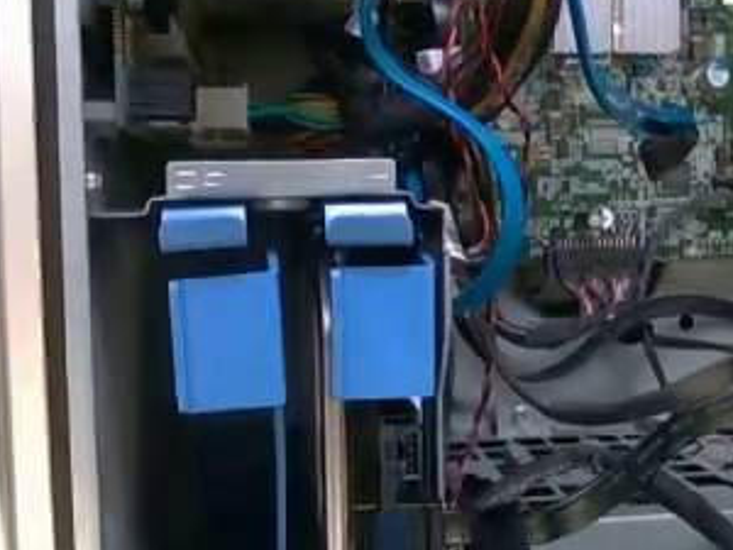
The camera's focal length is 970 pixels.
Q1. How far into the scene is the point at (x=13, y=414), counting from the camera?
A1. 13.0 in

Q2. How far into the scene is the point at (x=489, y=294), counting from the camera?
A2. 9.5 in

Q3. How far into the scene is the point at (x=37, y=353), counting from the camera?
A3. 13.0 in

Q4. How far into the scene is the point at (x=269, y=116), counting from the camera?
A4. 10.0 in

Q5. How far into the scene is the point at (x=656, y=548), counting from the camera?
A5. 10.4 in

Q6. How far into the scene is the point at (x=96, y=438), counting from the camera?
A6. 7.0 in

